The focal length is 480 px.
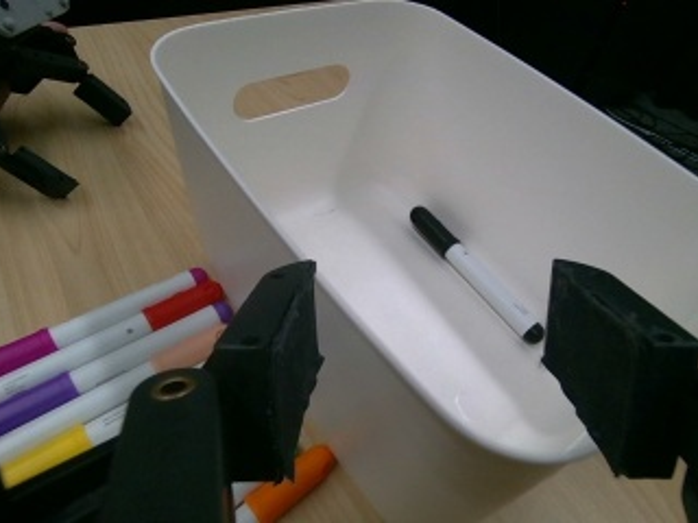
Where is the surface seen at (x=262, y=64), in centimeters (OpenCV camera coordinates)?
(-4.9, -11.3, 27.7)

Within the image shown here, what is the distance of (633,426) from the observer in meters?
0.067

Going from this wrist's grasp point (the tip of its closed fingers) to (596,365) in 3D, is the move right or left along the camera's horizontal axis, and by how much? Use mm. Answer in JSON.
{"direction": "right", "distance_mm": 22}

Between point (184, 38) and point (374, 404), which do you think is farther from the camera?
point (184, 38)

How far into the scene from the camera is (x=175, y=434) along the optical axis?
5.8 cm

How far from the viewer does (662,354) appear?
0.062 m

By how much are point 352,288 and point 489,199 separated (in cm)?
11.2

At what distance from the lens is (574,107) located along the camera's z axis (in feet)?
0.792

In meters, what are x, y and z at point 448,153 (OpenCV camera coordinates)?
(0.071, -0.076, 0.330)

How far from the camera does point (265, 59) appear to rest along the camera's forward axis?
0.275 metres

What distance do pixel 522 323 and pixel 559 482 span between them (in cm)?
9.6

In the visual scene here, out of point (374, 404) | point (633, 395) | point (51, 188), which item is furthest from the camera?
point (51, 188)

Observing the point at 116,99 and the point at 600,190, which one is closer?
the point at 600,190

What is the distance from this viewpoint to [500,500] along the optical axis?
15.0cm

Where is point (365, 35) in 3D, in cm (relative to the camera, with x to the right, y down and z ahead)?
(1.1, -14.4, 30.2)

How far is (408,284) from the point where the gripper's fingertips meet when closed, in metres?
0.225

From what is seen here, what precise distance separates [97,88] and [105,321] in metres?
0.217

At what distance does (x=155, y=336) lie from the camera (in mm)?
280

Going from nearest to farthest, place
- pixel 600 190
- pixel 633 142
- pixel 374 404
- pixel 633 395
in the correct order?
pixel 633 395, pixel 374 404, pixel 633 142, pixel 600 190

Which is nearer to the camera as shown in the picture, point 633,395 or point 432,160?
point 633,395

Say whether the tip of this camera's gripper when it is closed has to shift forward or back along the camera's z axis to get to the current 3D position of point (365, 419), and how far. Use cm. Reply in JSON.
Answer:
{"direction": "forward", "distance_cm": 6.5}

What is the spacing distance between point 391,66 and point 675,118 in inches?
83.64

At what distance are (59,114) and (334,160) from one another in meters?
0.249

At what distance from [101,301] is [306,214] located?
0.148m

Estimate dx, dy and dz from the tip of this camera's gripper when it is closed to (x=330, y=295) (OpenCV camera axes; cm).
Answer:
(-2.4, 0.4, 3.4)

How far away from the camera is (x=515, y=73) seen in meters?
0.263

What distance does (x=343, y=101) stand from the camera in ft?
1.085
